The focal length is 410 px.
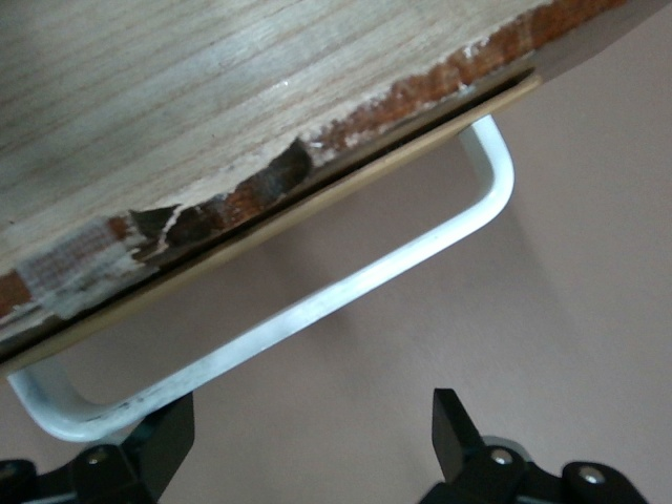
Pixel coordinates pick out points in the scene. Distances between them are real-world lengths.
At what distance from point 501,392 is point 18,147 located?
0.30 meters

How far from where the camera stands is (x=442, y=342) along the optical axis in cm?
28.0

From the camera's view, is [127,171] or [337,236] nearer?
[127,171]

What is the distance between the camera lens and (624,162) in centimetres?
29.2

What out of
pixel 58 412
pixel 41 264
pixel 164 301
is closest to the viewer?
pixel 41 264

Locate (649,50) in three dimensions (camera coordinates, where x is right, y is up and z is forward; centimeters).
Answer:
(22.8, 15.1, 29.7)

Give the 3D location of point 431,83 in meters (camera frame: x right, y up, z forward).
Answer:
(0.021, 0.039, 0.091)

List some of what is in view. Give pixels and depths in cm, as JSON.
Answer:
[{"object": "handle bar", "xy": [314, 310], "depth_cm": 13.3}]

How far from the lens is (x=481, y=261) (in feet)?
0.93

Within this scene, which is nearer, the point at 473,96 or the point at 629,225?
the point at 473,96

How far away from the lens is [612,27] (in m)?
0.12

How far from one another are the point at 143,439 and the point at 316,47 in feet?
0.49

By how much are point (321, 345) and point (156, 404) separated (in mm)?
150

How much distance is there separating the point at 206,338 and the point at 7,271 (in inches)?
7.61

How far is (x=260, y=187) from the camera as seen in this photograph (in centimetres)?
9.0

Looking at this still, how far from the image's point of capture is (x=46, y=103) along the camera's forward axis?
15.9cm

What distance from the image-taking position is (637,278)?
0.29 metres

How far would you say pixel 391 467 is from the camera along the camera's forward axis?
0.27 metres
